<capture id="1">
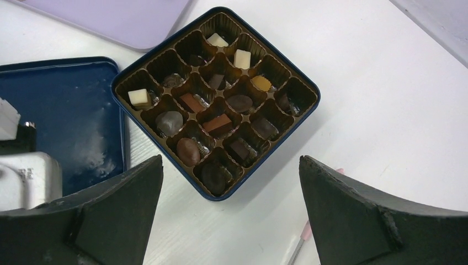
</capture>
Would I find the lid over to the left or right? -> left
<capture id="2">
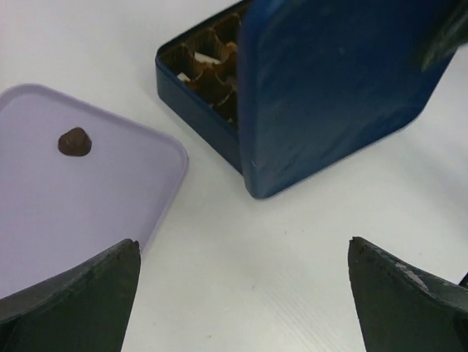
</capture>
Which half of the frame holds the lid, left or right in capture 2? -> right
